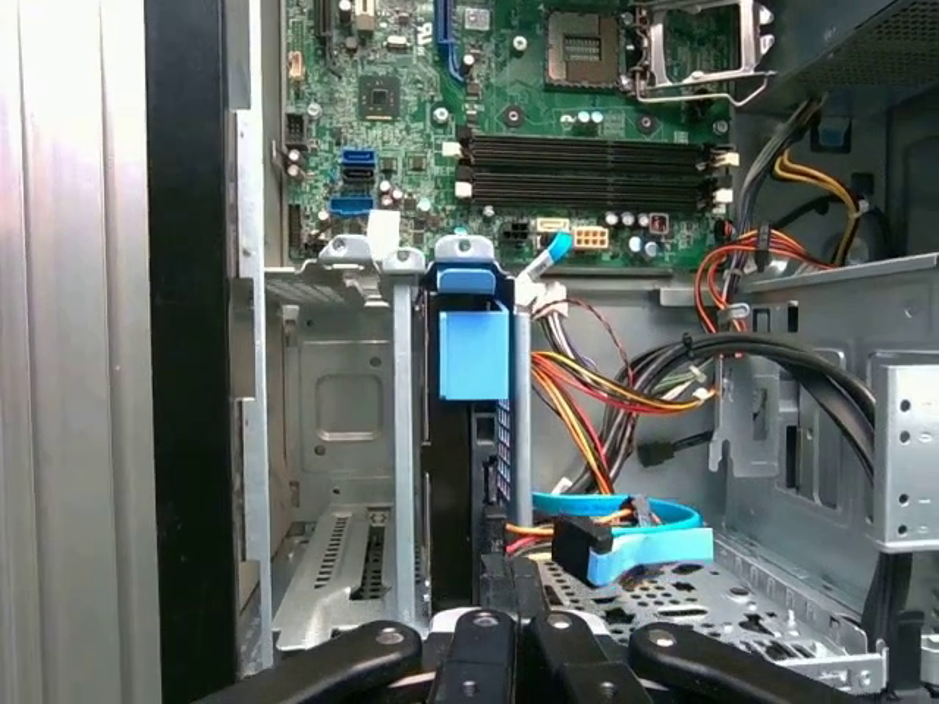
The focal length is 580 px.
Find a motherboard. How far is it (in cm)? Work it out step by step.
Position in the image: (445, 116)
Edges: (285, 133), (727, 138)
Size in the image = sqrt((727 - 285)**2 + (138 - 133)**2) = 442 px
Actual size ~ 23.9 cm
Distance = focal length * actual size / size in the image = 580 * 23.9 / 442 = 31.4 cm
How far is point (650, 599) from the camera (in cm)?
24.3
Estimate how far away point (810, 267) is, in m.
0.292
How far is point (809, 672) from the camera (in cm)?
17.5
